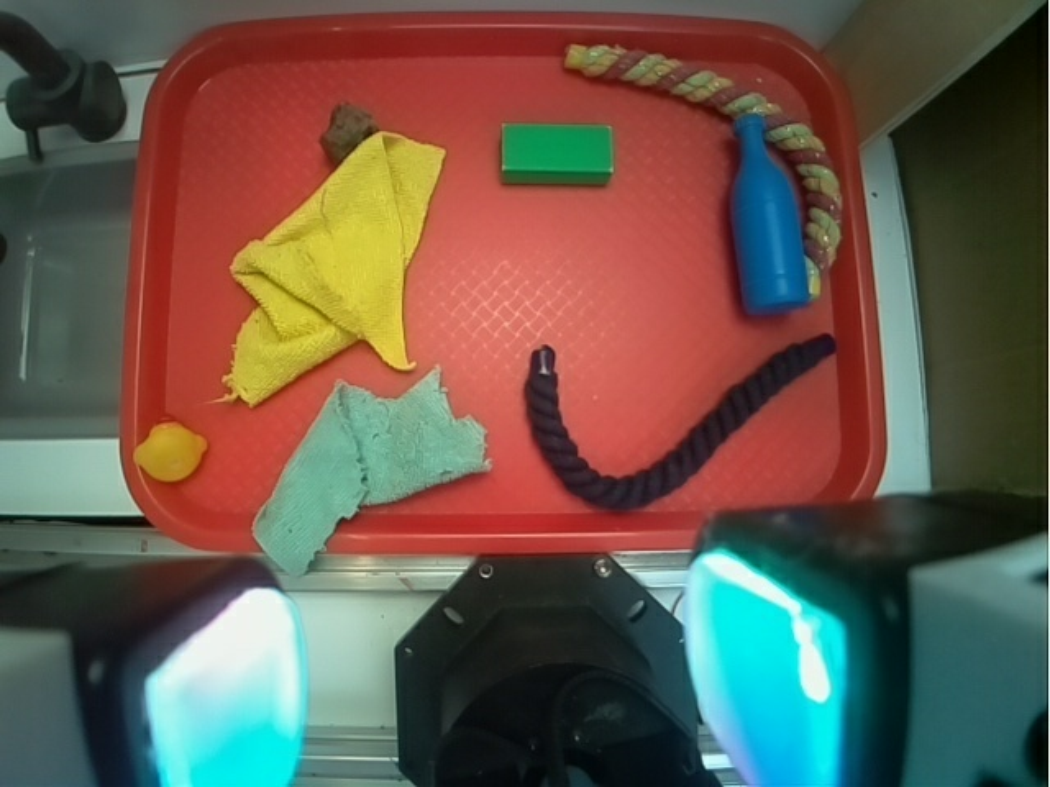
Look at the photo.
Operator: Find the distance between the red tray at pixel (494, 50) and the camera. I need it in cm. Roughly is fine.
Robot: Approximately 31 centimetres.
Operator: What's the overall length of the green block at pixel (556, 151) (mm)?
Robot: Approximately 64 millimetres.
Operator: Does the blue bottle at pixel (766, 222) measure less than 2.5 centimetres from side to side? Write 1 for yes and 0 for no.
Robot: 0
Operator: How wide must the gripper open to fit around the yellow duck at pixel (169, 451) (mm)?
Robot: Approximately 31 millimetres.
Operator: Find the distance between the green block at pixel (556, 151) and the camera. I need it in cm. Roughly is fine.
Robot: Approximately 30 centimetres.
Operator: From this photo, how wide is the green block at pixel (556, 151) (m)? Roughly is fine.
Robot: Approximately 0.03 metres.
